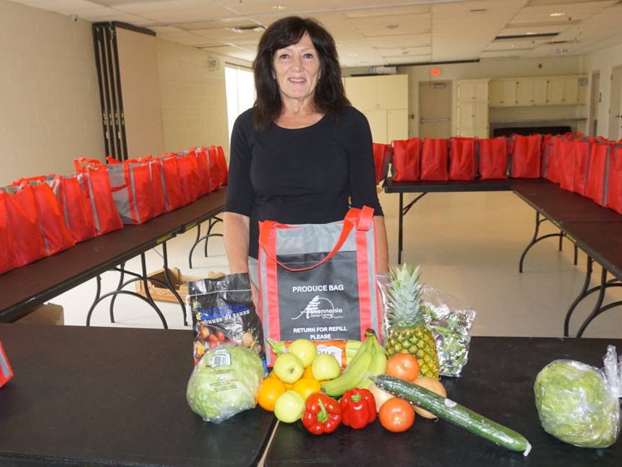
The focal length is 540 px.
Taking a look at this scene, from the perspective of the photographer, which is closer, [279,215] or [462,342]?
[462,342]

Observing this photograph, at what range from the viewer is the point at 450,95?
1776 cm

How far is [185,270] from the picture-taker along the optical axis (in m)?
5.66

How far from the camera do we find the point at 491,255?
587 centimetres

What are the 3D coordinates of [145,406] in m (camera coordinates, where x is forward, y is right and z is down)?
(1.20, -0.37, 0.38)

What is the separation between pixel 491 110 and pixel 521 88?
1074mm

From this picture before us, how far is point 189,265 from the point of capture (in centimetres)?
581

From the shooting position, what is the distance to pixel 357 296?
1348 millimetres

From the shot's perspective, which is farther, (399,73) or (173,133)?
(399,73)

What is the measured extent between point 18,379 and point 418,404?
993 mm

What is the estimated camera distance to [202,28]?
8.86m

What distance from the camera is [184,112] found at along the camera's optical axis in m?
10.4

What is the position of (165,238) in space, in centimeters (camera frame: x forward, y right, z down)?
(349, -94, 3)

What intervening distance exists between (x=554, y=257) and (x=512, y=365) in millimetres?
4861

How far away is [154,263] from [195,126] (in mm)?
5609

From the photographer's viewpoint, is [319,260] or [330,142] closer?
[319,260]

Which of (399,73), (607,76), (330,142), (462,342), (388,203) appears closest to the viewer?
(462,342)

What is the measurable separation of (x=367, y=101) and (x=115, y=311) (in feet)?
47.5

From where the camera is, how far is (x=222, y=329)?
1.26m

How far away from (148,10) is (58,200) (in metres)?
4.91

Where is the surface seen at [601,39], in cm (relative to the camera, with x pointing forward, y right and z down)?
(1242, 673, -447)

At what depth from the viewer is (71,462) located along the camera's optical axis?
1.03m

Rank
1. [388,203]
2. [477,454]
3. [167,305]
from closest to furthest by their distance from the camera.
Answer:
[477,454], [167,305], [388,203]
